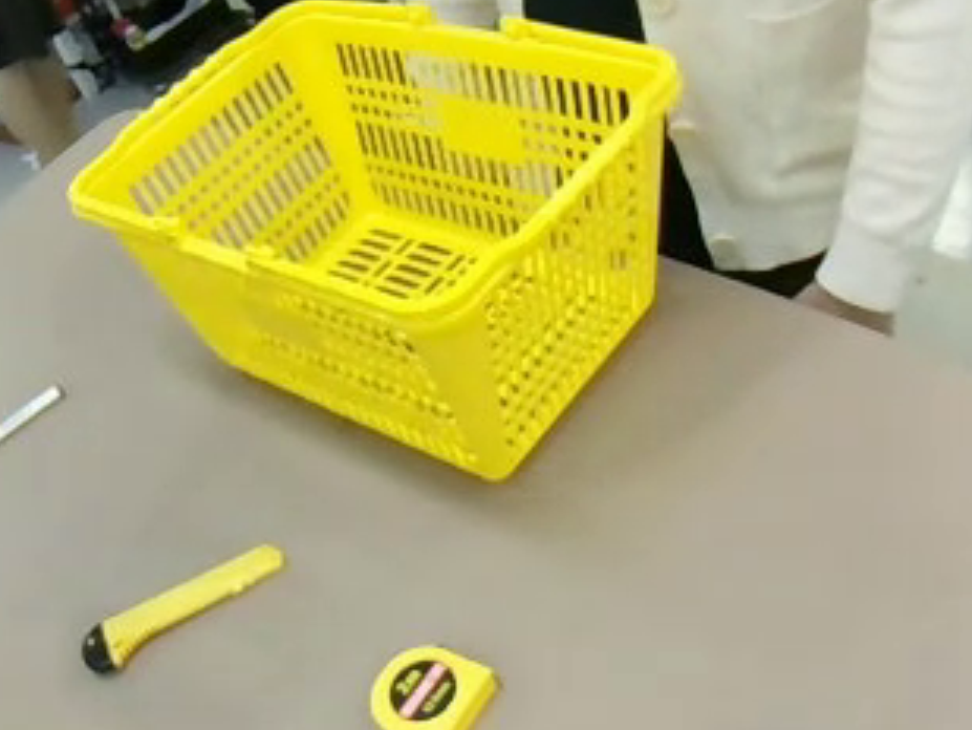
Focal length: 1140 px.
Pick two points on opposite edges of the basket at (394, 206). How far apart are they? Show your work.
Real size ~ 27.4 cm
Opposite edges: (296, 391), (460, 30)
Apparent size = sqrt((460 - 296)**2 + (391 - 30)**2) = 397 px
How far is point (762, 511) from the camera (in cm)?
64.8
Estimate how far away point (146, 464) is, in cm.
84.1
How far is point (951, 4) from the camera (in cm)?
57.2
